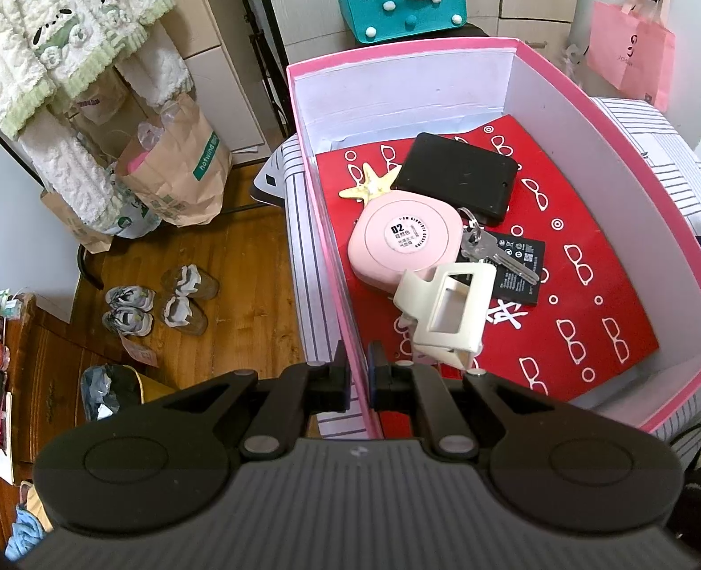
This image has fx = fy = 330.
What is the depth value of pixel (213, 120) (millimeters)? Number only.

1039

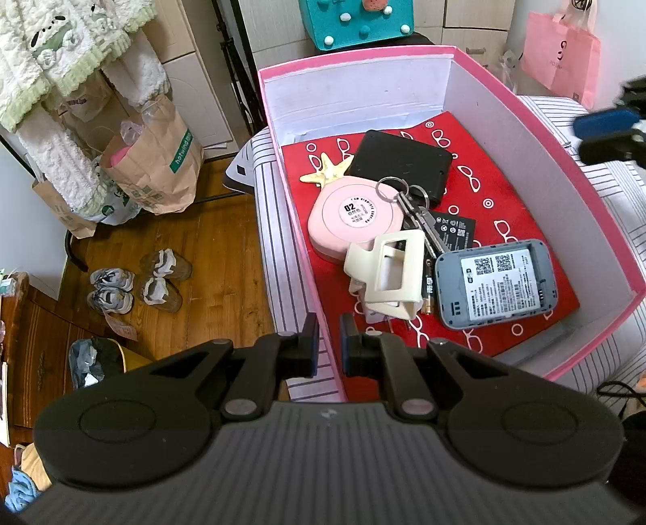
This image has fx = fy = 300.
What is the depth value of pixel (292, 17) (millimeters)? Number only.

710

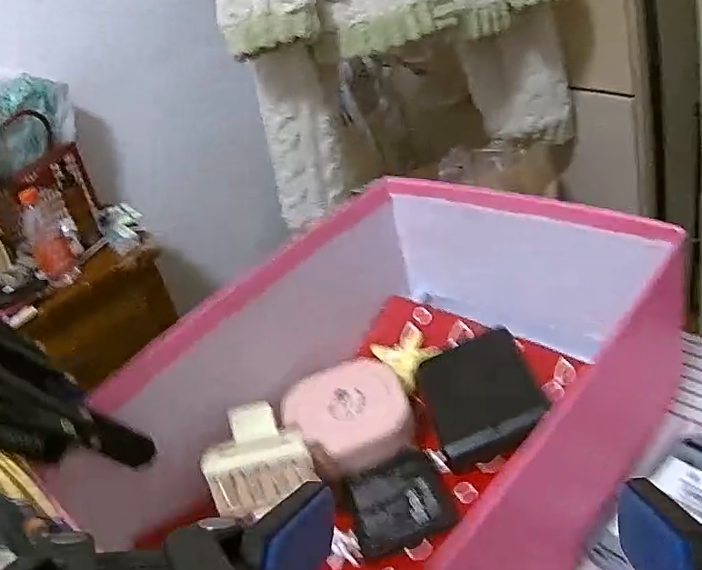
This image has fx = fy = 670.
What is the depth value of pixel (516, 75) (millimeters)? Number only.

1210

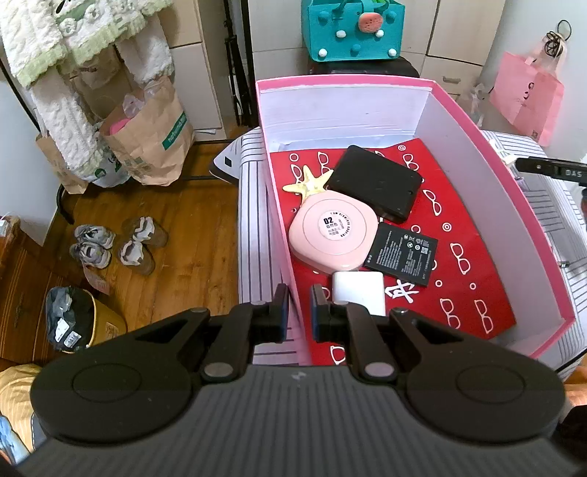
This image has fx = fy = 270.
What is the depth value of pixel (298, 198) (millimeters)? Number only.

280

